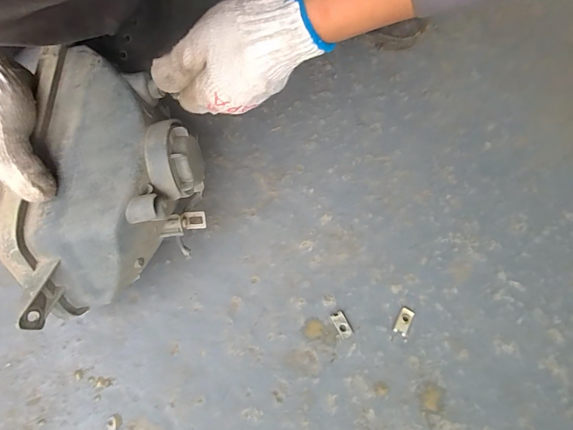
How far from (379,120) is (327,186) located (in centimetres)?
10.7

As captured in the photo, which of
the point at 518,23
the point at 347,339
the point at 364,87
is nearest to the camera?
the point at 347,339

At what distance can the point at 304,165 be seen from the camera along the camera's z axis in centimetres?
38.9

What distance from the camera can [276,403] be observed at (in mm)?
305

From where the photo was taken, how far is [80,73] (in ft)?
0.957

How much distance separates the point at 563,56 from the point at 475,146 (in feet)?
0.626

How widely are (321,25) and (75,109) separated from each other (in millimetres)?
205

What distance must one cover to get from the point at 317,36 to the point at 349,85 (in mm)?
202

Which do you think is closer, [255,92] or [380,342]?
[255,92]

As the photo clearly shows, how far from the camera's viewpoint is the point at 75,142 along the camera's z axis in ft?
0.886

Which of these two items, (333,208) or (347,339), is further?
(333,208)

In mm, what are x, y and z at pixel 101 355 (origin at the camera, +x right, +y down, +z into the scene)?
(-170, 129, 315)

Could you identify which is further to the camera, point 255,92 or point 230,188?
point 230,188

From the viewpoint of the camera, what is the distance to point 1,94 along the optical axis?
246mm

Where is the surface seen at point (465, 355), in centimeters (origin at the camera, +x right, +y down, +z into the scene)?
(16.1, 12.7, 32.6)

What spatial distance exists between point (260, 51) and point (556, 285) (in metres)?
0.350

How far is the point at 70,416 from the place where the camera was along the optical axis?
29.7cm

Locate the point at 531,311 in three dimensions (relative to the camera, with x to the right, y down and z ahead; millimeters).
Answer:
(230, 90, 341)

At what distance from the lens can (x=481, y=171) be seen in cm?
39.3

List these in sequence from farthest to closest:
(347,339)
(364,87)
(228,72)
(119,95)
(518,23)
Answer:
1. (518,23)
2. (364,87)
3. (347,339)
4. (119,95)
5. (228,72)

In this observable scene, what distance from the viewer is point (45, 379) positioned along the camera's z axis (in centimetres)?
30.6

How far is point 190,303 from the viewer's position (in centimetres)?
33.5

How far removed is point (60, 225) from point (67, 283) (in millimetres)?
54
